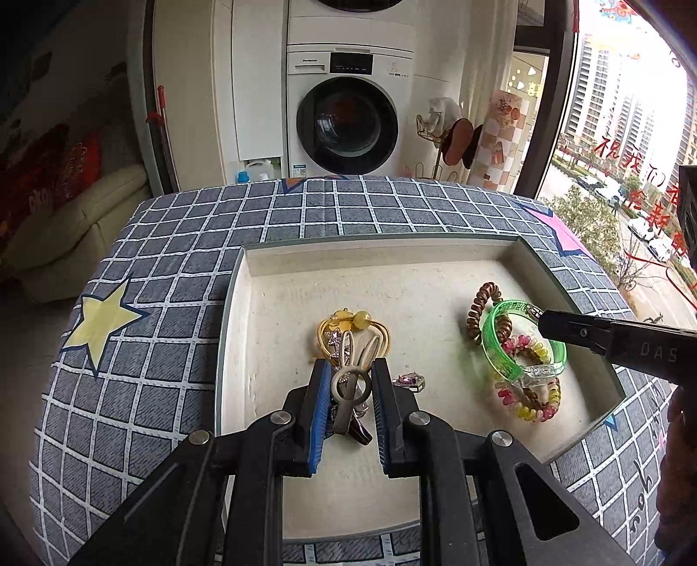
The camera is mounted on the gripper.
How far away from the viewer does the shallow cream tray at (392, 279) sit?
approx. 23.6 cm
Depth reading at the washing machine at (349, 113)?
approx. 98.7 cm
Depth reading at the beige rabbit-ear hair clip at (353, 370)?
approx. 12.9 cm
